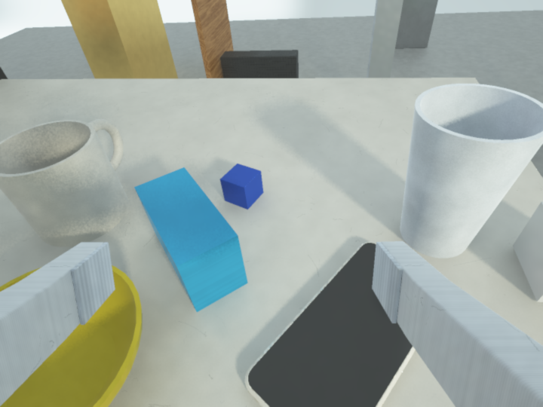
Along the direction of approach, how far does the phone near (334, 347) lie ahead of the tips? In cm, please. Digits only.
5.4
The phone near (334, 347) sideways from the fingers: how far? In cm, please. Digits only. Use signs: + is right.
+5.0
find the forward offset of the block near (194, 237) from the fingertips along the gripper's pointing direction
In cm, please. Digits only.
8.5
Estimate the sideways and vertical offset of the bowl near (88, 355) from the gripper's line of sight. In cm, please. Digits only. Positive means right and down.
(-10.6, +9.4)
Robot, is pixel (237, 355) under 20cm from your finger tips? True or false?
true
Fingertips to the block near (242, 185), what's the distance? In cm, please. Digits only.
17.0
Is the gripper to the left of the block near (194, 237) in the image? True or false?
false
